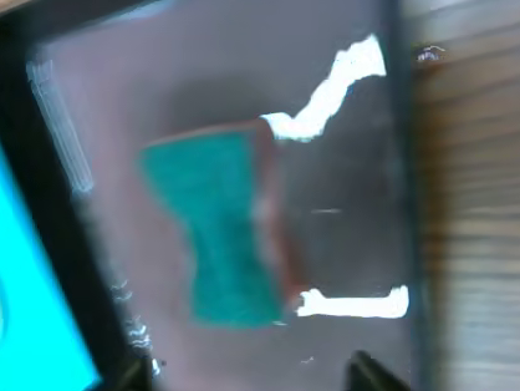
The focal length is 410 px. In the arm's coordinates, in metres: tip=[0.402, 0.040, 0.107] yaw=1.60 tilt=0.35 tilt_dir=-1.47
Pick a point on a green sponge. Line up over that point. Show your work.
Green sponge: at (199, 173)
Where the gripper would land: (330, 202)
Error right in the picture: about -0.065 m
Error up in the picture: about 0.007 m
Picture right, in the arm's axes = (cos(yaw), sin(yaw)) = (cos(1.60), sin(1.60)) = (-0.029, 1.000)
Picture up, in the arm's axes = (-sin(yaw), cos(yaw)) = (-1.000, -0.029)
Move = error right * picture right + error up * picture up = -0.065 * (-0.029, 1.000) + 0.007 * (-1.000, -0.029) = (-0.005, -0.065) m
New position = tip + move = (0.402, 0.040) + (-0.005, -0.065) = (0.397, -0.025) m
Length of the move = sqrt((-0.005)^2 + (-0.065)^2) = 0.065 m
Lined up to begin with (within 0.02 m)? 0.065 >= 0.02, so no
